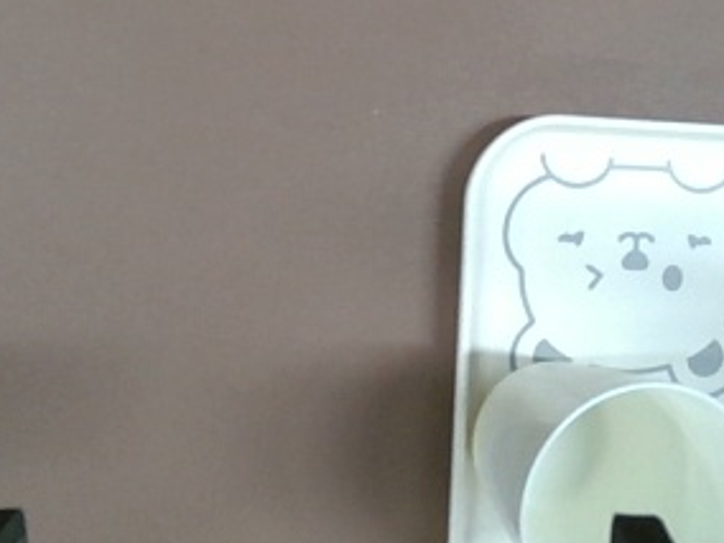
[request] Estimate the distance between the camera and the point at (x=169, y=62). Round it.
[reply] Looks like 33 centimetres.
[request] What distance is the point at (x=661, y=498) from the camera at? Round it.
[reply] About 35 centimetres.
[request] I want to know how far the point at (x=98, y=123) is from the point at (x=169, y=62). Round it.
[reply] Straight line: 3 centimetres.
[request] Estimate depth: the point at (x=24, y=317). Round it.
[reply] I'd say 33 centimetres.
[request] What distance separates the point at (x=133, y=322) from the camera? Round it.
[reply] It's about 34 centimetres away.
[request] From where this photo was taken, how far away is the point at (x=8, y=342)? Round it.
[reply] Looks like 33 centimetres.
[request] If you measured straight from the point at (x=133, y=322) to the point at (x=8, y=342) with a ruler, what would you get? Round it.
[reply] Just about 4 centimetres.
